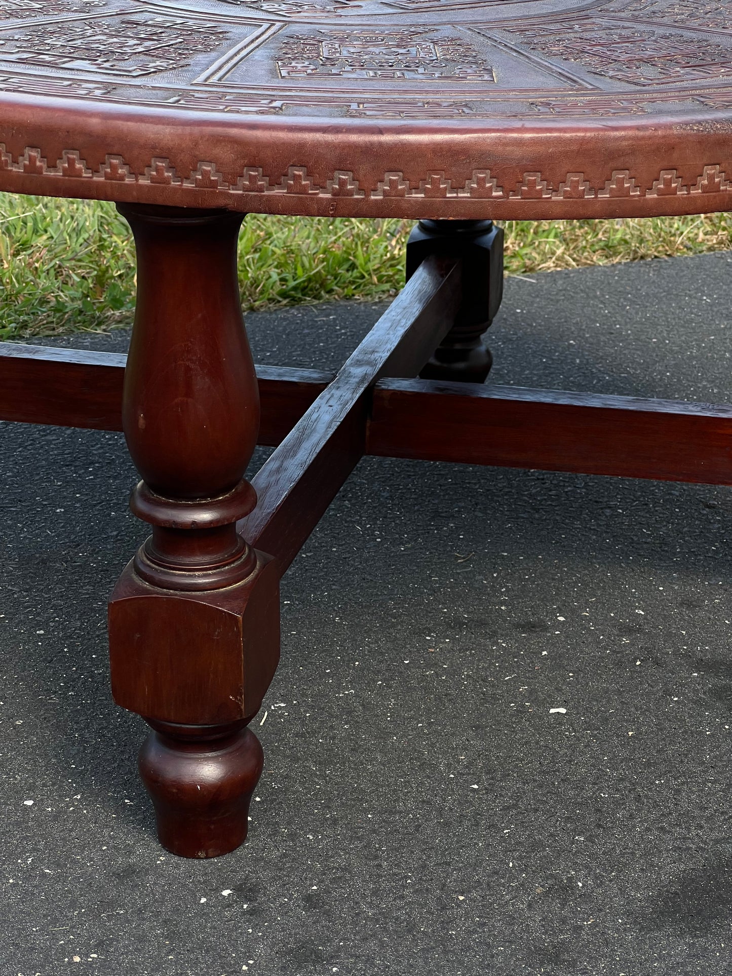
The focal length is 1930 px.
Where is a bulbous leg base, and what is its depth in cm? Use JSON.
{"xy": [201, 786], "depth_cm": 110.3}
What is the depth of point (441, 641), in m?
1.373
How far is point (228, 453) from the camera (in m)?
1.047
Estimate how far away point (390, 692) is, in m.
1.307
